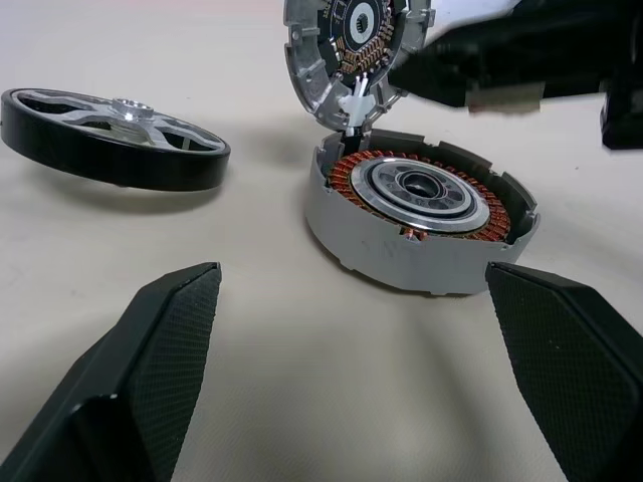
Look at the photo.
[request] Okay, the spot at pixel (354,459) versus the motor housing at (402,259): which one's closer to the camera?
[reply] The spot at pixel (354,459).
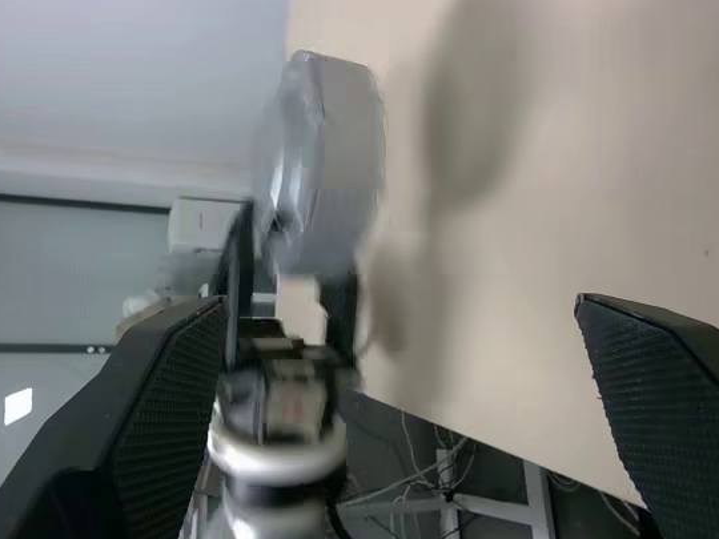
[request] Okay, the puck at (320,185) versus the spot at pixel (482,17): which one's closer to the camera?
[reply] The puck at (320,185).
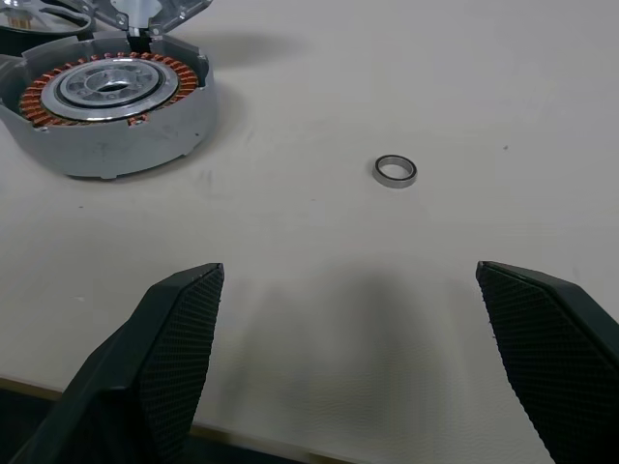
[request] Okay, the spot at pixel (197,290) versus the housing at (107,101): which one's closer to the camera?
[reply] The spot at pixel (197,290).
